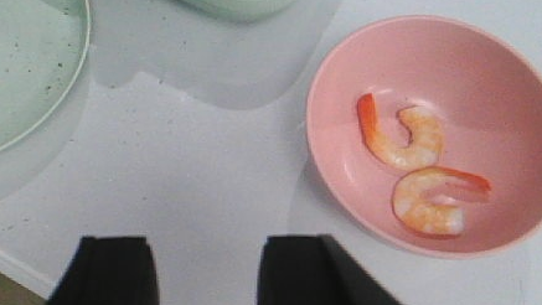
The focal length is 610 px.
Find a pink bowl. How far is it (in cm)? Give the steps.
Position in the image: (504, 128)
Endpoints: (386, 238), (487, 35)
Size in the image = √((487 − 386)² + (238 − 35)²) = 227 px
Real size ≈ 12.5 cm
Distance = focal length × real size ÷ size in the image = 610 × 12.5 ÷ 227 = 33.6 cm
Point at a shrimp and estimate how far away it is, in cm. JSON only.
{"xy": [416, 208], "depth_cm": 34.4}
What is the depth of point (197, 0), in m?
0.36
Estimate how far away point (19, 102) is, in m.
0.38
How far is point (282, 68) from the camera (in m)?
0.40
